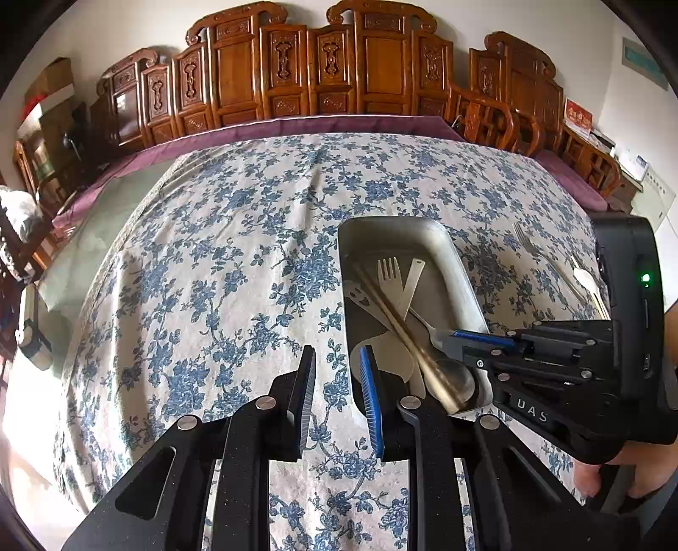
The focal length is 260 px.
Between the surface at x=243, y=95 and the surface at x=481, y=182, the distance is 1139 millimetres.
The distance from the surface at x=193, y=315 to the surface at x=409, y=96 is 1276 millimetres.
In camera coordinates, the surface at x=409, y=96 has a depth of 961 millimetres.
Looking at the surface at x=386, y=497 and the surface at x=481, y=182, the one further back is the surface at x=481, y=182.
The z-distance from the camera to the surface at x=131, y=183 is 496 millimetres.
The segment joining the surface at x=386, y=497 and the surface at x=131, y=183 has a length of 822 millimetres.
